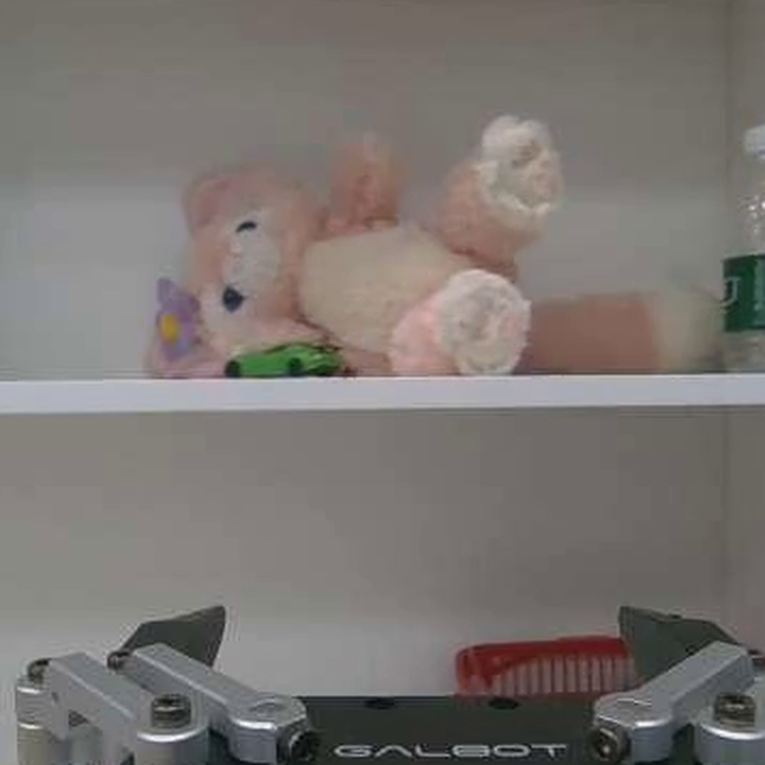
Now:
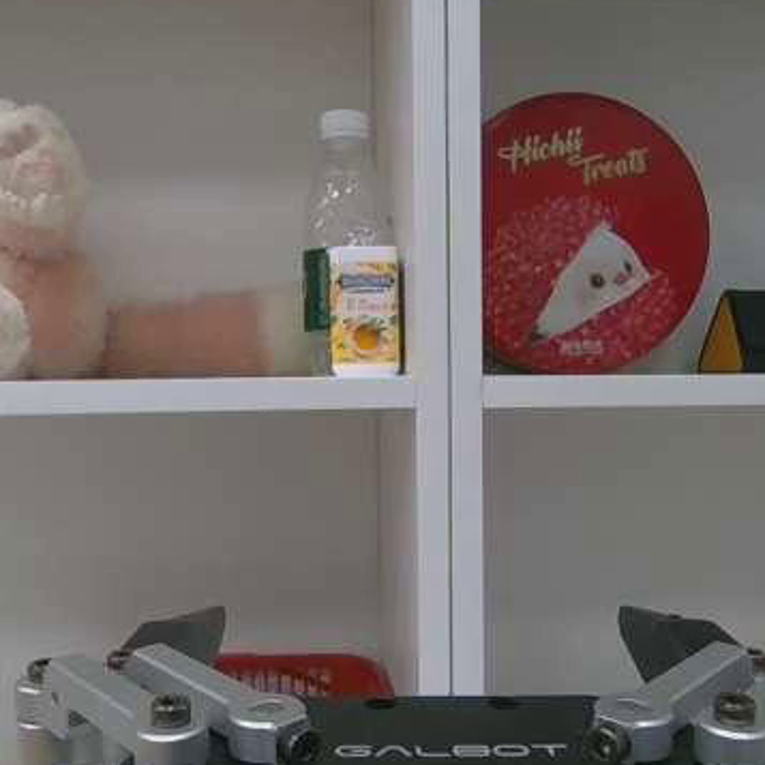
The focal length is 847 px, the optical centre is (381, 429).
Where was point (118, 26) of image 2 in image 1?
[499, 43]
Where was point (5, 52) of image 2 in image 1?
[395, 67]
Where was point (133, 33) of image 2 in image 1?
[513, 49]
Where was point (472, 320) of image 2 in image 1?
out of view
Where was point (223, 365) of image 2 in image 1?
[619, 363]
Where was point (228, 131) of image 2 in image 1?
[597, 142]
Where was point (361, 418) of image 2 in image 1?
[711, 414]
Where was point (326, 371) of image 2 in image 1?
out of view
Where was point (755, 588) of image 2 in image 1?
out of view
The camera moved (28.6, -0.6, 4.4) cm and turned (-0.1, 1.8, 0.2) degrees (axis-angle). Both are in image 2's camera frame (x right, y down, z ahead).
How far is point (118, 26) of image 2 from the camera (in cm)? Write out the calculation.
In image 1: (499, 43)
Lens distortion: small
Without the rotation = (499, 43) rotated by (0.1, -1.8, -0.2) degrees = (471, 42)
Shift in x = 471 - 118 = 353 px
Pixels from centre = 471 - 381 = 90 px
Depth = (focal length * move right - pixels from centre * move ahead) / shift = (847 * 28.6 - 90 * 4.4) / 353 = (24224.2 - 396) / 353 = 23828.2 / 353 = 67.5 cm
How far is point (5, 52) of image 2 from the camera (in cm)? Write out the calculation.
In image 1: (395, 67)
Lens distortion: small
Without the rotation = (395, 67) rotated by (0.1, -1.8, -0.2) degrees = (367, 65)
Shift in x = 367 - 5 = 362 px
Pixels from centre = 367 - 381 = -14 px
Depth = (focal length * move right - pixels from centre * move ahead) / shift = (847 * 28.6 - (-14) * 4.4) / 362 = (24224.2 - (-61.6)) / 362 = 24285.8 / 362 = 67.1 cm
